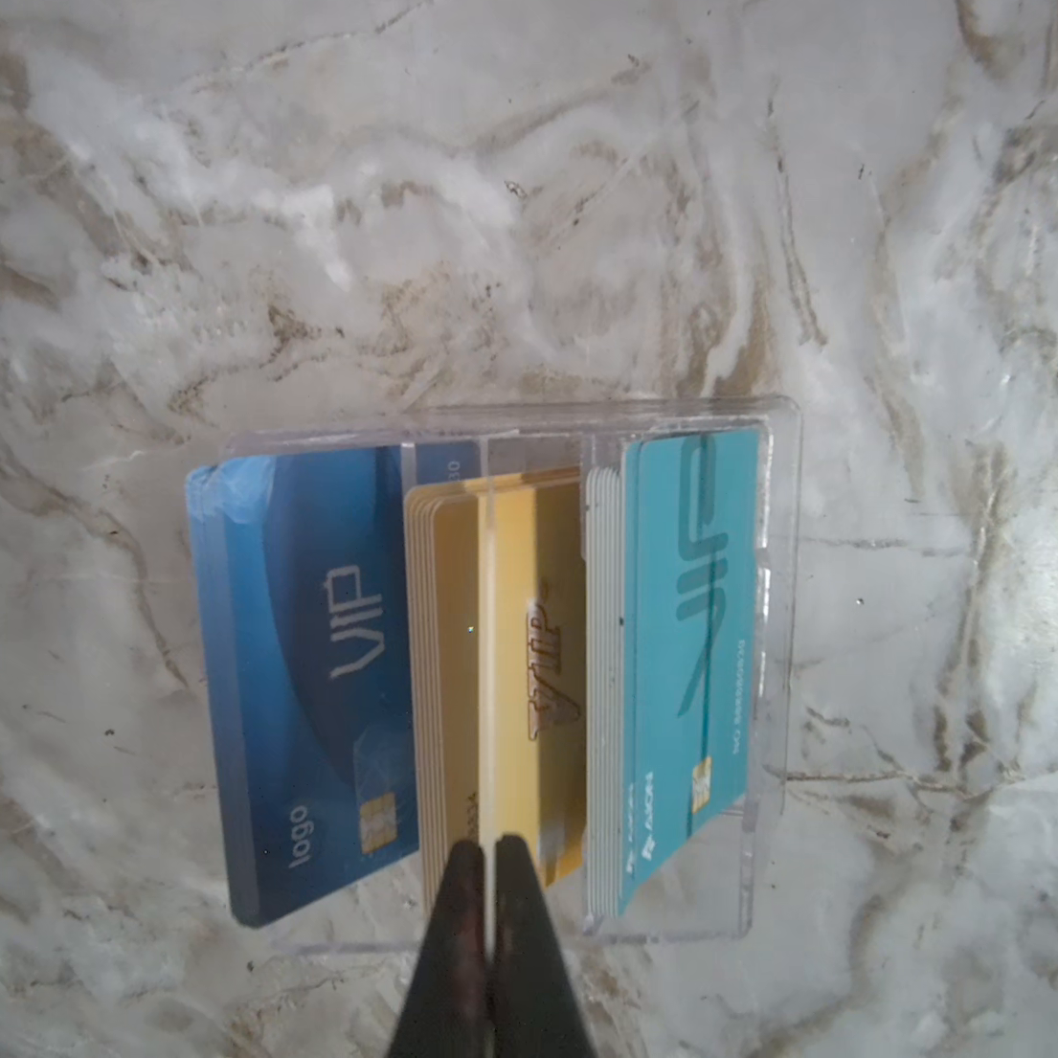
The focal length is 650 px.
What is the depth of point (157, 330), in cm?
18.6
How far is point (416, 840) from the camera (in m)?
0.144
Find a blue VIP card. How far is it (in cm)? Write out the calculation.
Position in the image: (297, 521)
Edges: (293, 454), (327, 893)
Size in the image = √((327 − 293)² + (893 − 454)²) = 440 px
Real size ≈ 8.5 cm
Distance from the camera = focal length × real size / size in the image = 650 × 8.5 / 440 = 12.6 cm
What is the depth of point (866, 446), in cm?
15.8
